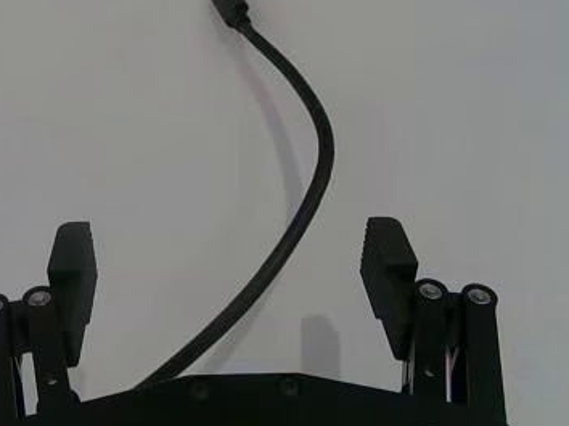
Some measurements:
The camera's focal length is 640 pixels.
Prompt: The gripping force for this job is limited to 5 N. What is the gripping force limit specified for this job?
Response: 5 N.

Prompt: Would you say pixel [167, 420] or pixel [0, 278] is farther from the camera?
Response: The more distant is pixel [0, 278].

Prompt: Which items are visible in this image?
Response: A black cable with a connector at its upper end, a black two-jaw gripper and a pale, plain surface are visible.

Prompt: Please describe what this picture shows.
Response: A black cable curves across a plain pale grey surface, with the two open black jaws of a gripper visible in the lower part of the view.

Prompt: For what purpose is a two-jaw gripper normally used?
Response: Grasping and holding objects.

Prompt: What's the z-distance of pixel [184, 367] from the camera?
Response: I'd say 0.257m.

